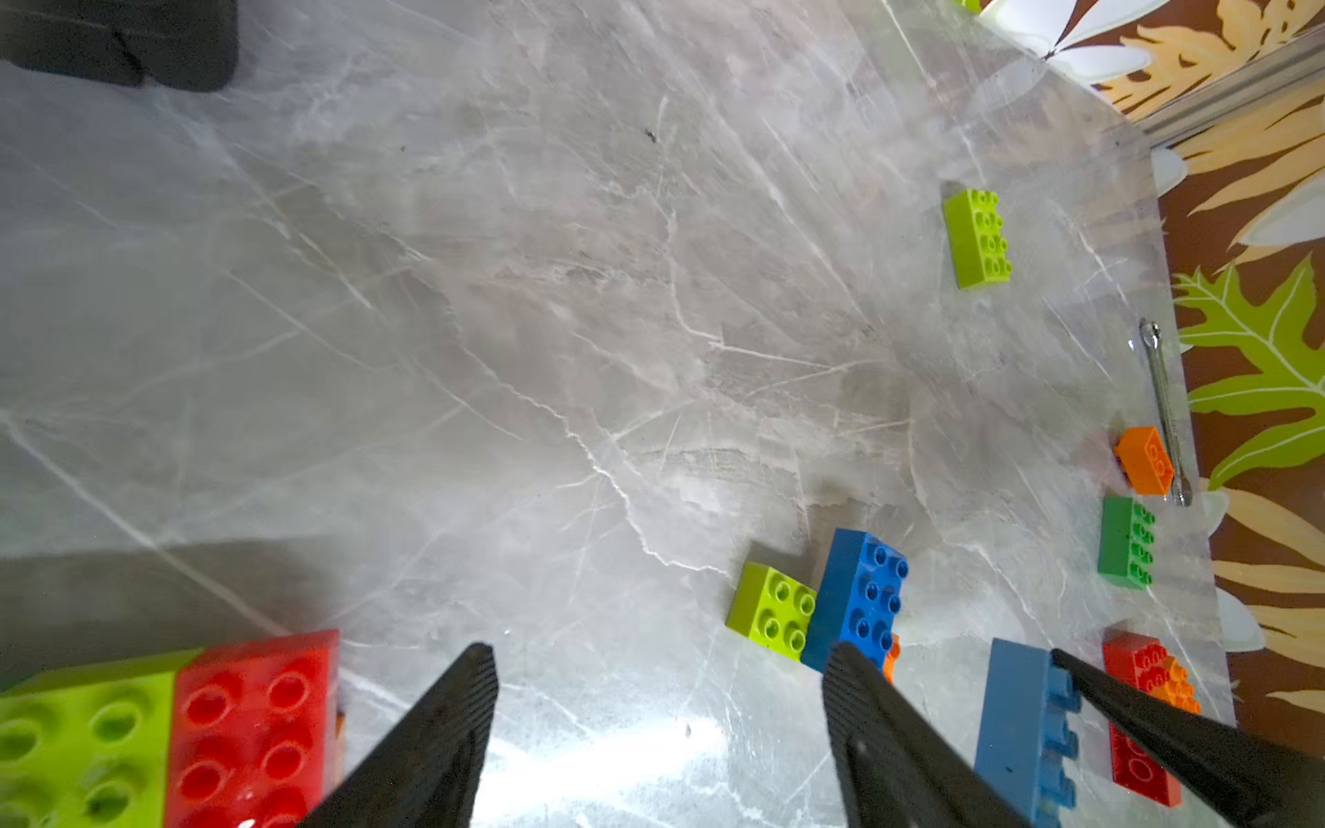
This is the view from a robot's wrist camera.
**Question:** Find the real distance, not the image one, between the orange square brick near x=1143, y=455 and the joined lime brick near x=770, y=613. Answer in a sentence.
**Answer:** The direct distance between the orange square brick near x=1143, y=455 and the joined lime brick near x=770, y=613 works out to 41.8 centimetres.

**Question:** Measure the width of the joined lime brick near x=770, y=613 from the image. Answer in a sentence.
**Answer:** Edge to edge, the joined lime brick near x=770, y=613 spans 3.6 centimetres.

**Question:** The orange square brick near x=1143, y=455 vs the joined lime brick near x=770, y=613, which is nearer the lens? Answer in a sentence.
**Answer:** Weighing the orange square brick near x=1143, y=455 against the joined lime brick near x=770, y=613 for camera distance, the nearer is the joined lime brick.

